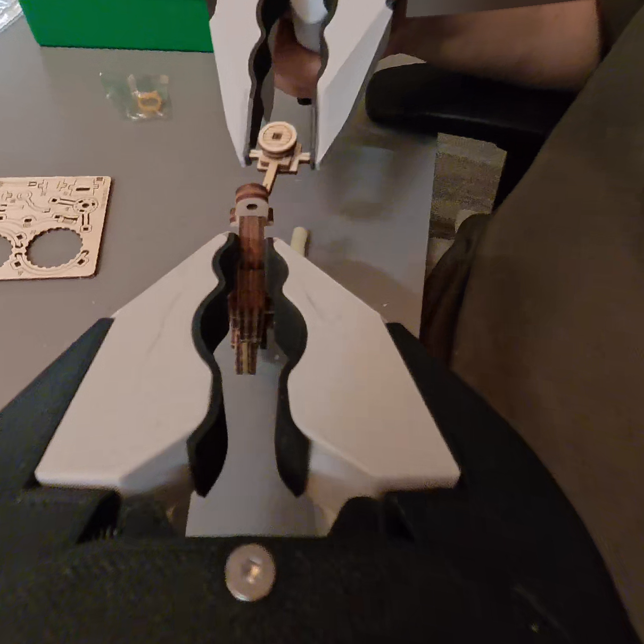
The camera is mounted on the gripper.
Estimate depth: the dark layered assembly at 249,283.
~140 millimetres
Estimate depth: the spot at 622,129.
~245 millimetres
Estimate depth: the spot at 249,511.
~195 millimetres
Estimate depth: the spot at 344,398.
~80 millimetres
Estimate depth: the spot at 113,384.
~76 millimetres
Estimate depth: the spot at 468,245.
~333 millimetres
